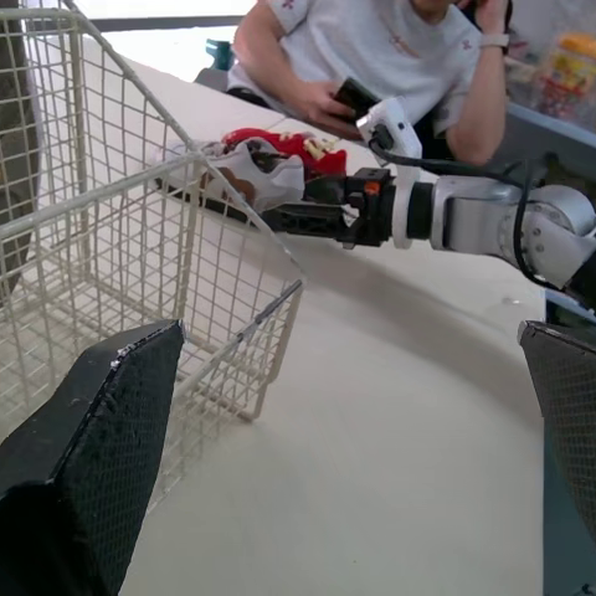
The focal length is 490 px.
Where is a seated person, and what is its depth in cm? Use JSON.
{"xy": [383, 49], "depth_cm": 97.2}
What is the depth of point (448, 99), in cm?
100.6
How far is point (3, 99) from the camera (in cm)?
21.3
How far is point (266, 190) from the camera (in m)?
0.437
